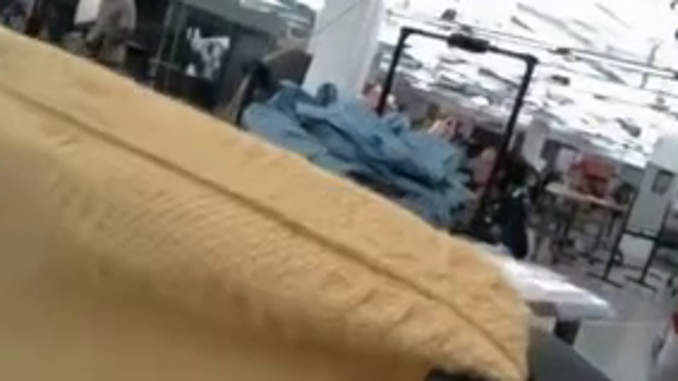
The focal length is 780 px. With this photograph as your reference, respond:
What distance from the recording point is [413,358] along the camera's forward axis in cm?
9.5

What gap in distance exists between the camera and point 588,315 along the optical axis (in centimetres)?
242.6

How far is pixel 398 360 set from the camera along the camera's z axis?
9.6 centimetres

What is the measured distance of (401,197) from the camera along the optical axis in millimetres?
2000

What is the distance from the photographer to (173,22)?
18.692ft

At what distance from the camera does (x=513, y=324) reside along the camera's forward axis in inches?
3.76

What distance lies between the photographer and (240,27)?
18.645 feet

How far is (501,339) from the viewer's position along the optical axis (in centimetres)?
9.3
